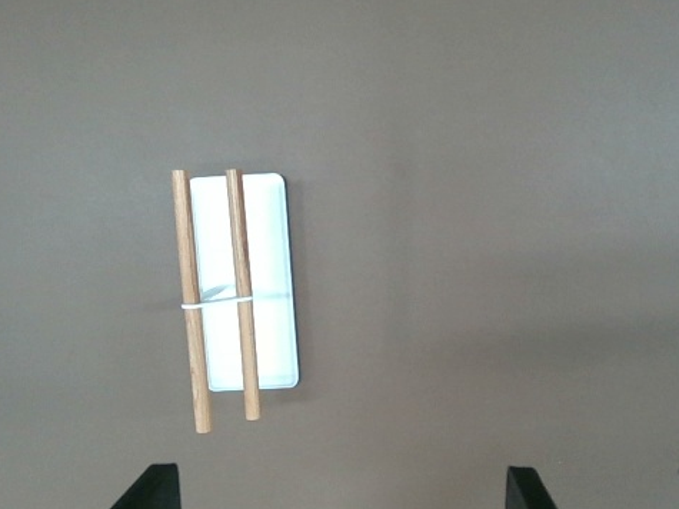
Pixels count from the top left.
What's the camera depth reading for the rack @ (242, 292)? [inches]
Answer: 21.1
Estimate the real-world distance between the rack @ (242, 292) and the surface at (52, 215). [inches]
Answer: 10.4
how far away is the surface at (52, 215) from the camera in this shot
[inches]
Answer: 25.3
Distance of the surface at (106, 3) from the lens? [inches]
Answer: 24.6
